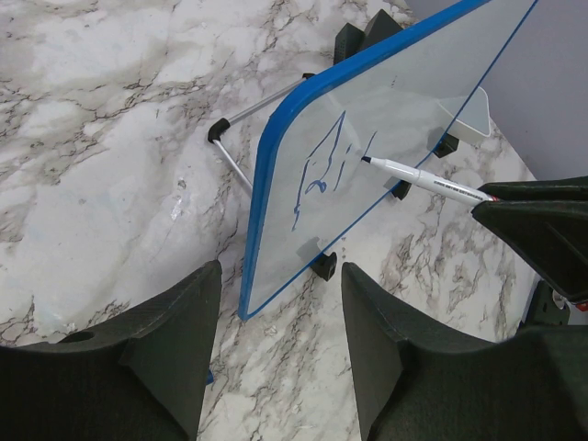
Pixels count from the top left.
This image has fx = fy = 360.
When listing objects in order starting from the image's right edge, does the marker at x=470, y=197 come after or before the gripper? Before
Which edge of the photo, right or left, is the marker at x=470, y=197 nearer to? Right
